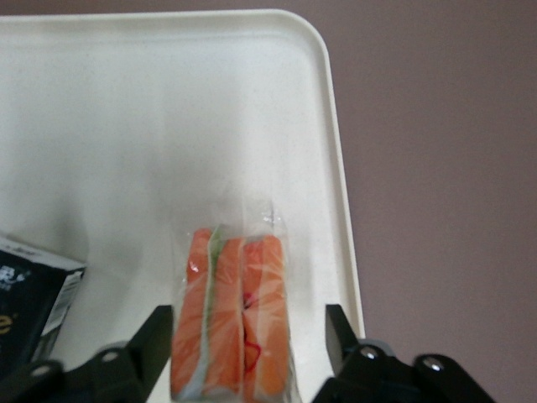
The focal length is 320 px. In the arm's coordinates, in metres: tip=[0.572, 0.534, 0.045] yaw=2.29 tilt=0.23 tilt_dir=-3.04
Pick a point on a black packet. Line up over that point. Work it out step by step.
Black packet: at (33, 294)
Where the gripper would land: (251, 313)
Offset right in the picture ≈ -0.108 m
Offset up in the picture ≈ 0.010 m
Picture right, in the arm's axes = (cos(yaw), sin(yaw)) = (cos(2.29), sin(2.29)) = (-0.659, 0.752)
Picture up, in the arm's axes = (-sin(yaw), cos(yaw)) = (-0.752, -0.659)
Move = offset right · picture right + offset up · picture up = -0.108 · (-0.659, 0.752) + 0.010 · (-0.752, -0.659) = (0.064, -0.088) m
New position = tip + move = (0.572, 0.534) + (0.064, -0.088) = (0.636, 0.446) m
Distance to move = √(0.064² + (-0.088)²) = 0.109 m
Lined up to begin with (within 0.02 m)? 0.109 ≥ 0.02, so no
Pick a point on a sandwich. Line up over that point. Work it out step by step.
Sandwich: at (231, 294)
Where the gripper would land: (251, 313)
Offset right in the picture ≈ -0.009 m
Offset up in the picture ≈ 0.012 m
Picture right, in the arm's axes = (cos(yaw), sin(yaw)) = (cos(2.29), sin(2.29)) = (-0.659, 0.752)
Picture up, in the arm's axes = (-sin(yaw), cos(yaw)) = (-0.752, -0.659)
Move = offset right · picture right + offset up · picture up = -0.009 · (-0.659, 0.752) + 0.012 · (-0.752, -0.659) = (-0.003, -0.015) m
New position = tip + move = (0.572, 0.534) + (-0.003, -0.015) = (0.569, 0.519) m
Distance to move = √((-0.003)² + (-0.015)²) = 0.015 m
Lined up to begin with (within 0.02 m)? 0.015 < 0.02, so yes
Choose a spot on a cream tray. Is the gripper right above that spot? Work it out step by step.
Cream tray: at (169, 101)
Where the gripper would land: (251, 313)
Offset right in the picture ≈ -0.047 m
Offset up in the picture ≈ 0.122 m
Picture right, in the arm's axes = (cos(yaw), sin(yaw)) = (cos(2.29), sin(2.29)) = (-0.659, 0.752)
Picture up, in the arm's axes = (-sin(yaw), cos(yaw)) = (-0.752, -0.659)
Move = offset right · picture right + offset up · picture up = -0.047 · (-0.659, 0.752) + 0.122 · (-0.752, -0.659) = (-0.061, -0.116) m
New position = tip + move = (0.572, 0.534) + (-0.061, -0.116) = (0.511, 0.418) m
Distance to move = √((-0.061)² + (-0.116)²) = 0.131 m
Lined up (within 0.02 m)? 0.131 ≥ 0.02, so no
